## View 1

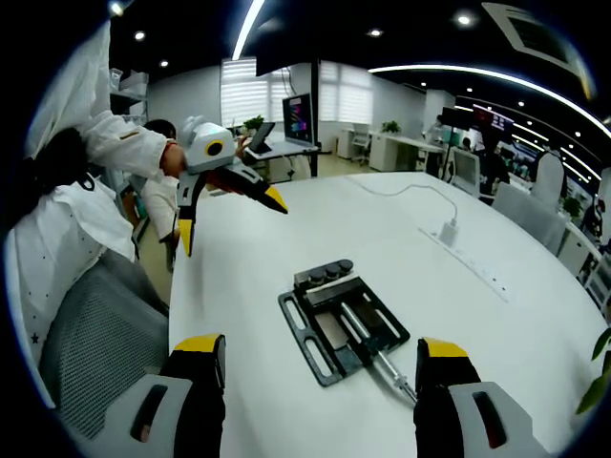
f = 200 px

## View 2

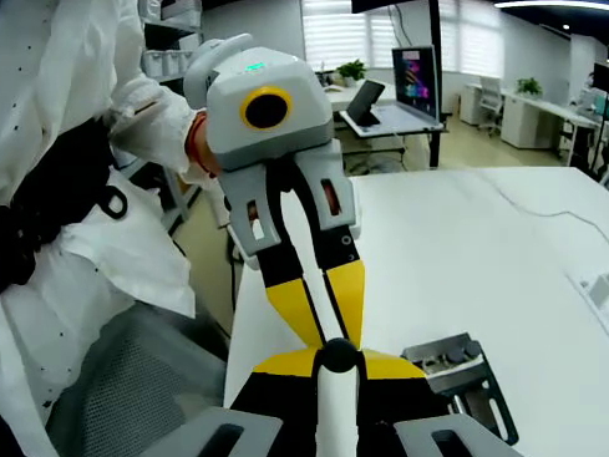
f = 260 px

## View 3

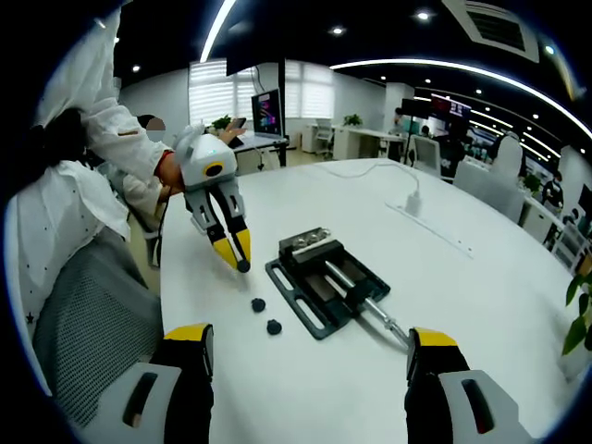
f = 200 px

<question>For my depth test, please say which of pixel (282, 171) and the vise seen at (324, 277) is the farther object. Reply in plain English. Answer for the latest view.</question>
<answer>That would be pixel (282, 171).</answer>
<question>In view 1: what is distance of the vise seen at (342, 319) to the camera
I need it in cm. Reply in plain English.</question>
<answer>24 cm from the camera.</answer>
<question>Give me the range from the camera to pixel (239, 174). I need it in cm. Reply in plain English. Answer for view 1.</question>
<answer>It's roughly 29 cm from the lens.</answer>
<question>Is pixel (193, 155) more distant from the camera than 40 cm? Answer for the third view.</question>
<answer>No.</answer>
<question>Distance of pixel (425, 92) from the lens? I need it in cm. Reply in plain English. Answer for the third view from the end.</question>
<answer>413 cm from the camera.</answer>
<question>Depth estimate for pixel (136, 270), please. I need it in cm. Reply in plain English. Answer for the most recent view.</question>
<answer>Estimated at 29 cm.</answer>
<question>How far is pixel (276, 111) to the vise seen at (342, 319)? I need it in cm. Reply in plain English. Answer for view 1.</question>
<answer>Somewhere around 462 cm.</answer>
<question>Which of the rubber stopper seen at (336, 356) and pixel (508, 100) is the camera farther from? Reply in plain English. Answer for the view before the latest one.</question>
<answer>Pixel (508, 100), by depth.</answer>
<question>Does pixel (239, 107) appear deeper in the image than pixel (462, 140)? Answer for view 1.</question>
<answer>Yes.</answer>
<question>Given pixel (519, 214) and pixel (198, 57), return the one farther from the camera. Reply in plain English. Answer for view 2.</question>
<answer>Pixel (519, 214) is the more distant one.</answer>
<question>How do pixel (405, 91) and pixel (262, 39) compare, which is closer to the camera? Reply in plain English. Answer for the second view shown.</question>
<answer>Pixel (405, 91) is nearer.</answer>
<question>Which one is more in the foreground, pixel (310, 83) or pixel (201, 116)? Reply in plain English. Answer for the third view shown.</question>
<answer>Pixel (201, 116) is nearer.</answer>
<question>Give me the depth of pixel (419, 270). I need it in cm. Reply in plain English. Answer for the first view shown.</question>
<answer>35 cm, roughly.</answer>
